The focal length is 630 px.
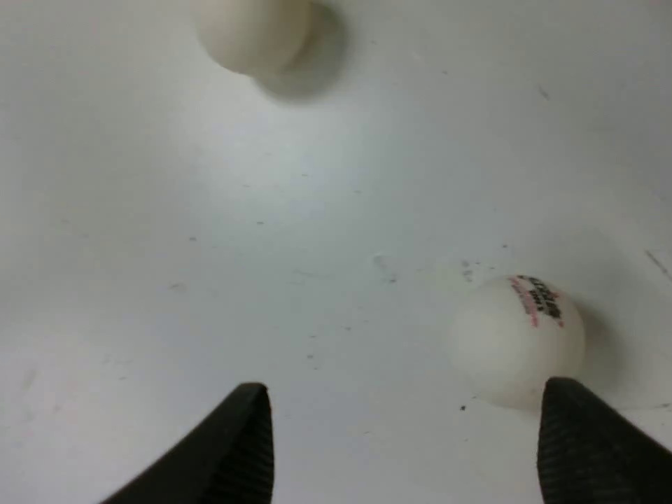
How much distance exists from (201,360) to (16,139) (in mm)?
128

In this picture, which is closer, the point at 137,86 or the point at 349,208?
the point at 349,208

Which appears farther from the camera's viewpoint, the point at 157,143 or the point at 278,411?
the point at 157,143

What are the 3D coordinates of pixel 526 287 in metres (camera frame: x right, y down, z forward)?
(0.056, 0.010, 0.183)

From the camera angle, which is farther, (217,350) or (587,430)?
(217,350)

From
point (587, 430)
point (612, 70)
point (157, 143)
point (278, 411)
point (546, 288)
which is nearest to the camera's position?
point (587, 430)

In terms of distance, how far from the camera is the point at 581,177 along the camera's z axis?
207 millimetres

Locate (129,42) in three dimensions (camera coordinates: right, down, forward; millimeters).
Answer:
(-84, -86, 270)

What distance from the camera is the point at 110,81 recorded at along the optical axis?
27.1cm

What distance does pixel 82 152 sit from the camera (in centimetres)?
27.1

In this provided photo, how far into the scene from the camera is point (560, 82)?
0.212 meters

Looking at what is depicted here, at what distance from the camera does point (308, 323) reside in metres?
0.233

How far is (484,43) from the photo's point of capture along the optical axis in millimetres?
222

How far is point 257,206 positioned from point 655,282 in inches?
5.61

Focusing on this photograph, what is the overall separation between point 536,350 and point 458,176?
0.242 ft

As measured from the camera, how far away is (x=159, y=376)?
250 millimetres

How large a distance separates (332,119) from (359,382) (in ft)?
0.318

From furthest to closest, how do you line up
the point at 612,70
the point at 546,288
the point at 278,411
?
the point at 278,411 → the point at 612,70 → the point at 546,288

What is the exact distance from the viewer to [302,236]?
237 millimetres

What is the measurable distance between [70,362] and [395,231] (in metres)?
0.142

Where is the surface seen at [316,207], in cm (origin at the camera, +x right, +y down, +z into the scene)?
(-0.7, -1.6, 23.6)

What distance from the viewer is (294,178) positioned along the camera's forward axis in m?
0.240

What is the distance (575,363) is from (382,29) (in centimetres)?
13.8
